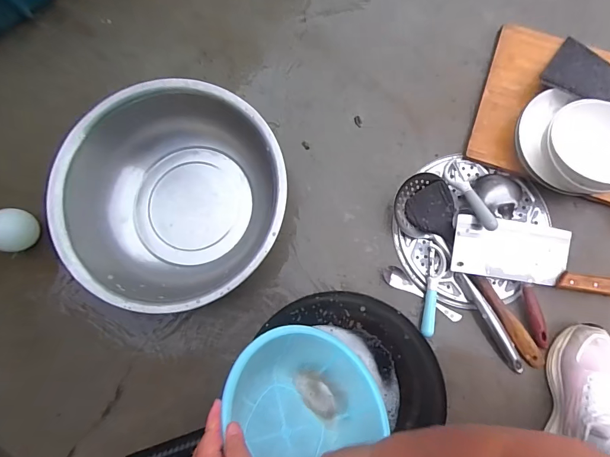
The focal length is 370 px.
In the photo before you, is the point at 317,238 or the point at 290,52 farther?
the point at 290,52

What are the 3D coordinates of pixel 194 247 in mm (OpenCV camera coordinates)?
(-210, 36, 712)

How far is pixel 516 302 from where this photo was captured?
0.648 meters

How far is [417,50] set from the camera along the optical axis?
73.6cm

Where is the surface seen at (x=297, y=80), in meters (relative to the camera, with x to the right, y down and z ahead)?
(-0.015, -0.305, 0.757)

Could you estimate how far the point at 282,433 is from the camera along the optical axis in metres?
0.573

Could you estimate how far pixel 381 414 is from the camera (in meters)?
0.585

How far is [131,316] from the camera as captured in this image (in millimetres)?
684

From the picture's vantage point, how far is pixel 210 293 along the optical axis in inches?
23.28

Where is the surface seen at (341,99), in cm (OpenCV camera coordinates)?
(7.5, -26.4, 74.2)

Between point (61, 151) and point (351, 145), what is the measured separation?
1.641 feet

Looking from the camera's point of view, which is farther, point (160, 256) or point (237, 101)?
point (160, 256)

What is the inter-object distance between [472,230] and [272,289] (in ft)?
1.235

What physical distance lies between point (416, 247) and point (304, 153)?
280 millimetres

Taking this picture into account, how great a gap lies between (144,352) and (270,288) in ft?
0.853

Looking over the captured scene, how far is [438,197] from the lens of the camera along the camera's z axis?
652 mm

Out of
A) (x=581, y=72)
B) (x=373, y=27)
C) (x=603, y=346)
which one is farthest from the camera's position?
(x=373, y=27)

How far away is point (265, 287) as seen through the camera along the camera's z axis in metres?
0.688

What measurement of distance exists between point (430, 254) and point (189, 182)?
482 mm

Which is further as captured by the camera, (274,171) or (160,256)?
(160,256)

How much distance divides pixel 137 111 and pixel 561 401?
0.870 metres

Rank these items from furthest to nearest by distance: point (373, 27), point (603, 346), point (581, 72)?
point (373, 27) → point (581, 72) → point (603, 346)

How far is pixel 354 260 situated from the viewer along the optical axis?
0.676 meters
